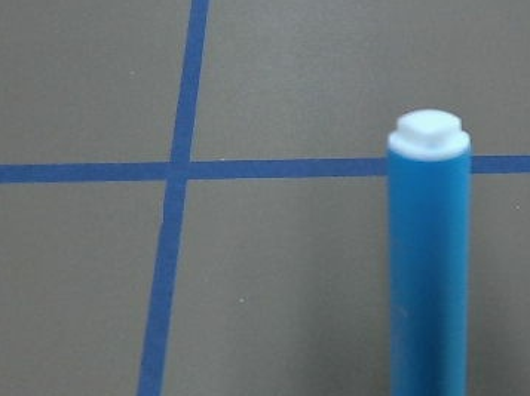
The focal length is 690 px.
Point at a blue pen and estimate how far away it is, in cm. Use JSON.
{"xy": [431, 153], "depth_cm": 14.0}
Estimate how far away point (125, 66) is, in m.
0.373
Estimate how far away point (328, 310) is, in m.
0.307
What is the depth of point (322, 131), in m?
0.355
